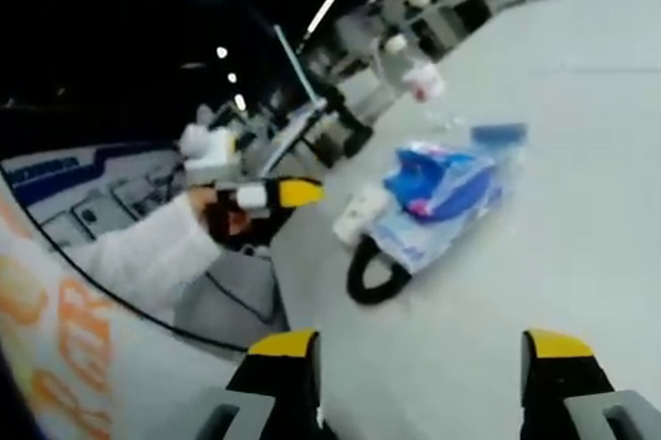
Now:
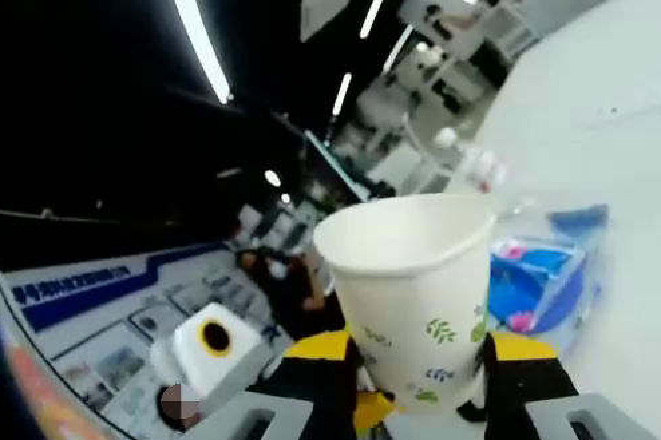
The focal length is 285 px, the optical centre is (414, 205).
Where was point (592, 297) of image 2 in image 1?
[490, 198]
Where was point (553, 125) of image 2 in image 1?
[505, 66]
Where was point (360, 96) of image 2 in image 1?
[339, 20]
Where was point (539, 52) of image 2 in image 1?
[521, 11]
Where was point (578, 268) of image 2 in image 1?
[485, 170]
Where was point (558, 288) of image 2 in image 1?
[461, 182]
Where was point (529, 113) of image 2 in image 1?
[488, 54]
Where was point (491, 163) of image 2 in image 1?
[432, 75]
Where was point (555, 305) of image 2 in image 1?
[456, 197]
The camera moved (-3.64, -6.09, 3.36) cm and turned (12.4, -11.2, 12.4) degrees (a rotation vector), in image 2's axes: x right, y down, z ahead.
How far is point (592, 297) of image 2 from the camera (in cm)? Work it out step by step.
Same point in image 1: (490, 198)
Lens distortion: too large to triangulate
Estimated depth ≈ 22.0 cm
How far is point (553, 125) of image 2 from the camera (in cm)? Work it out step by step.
Same point in image 1: (505, 66)
Lens distortion: too large to triangulate
Estimated depth ≈ 49.7 cm
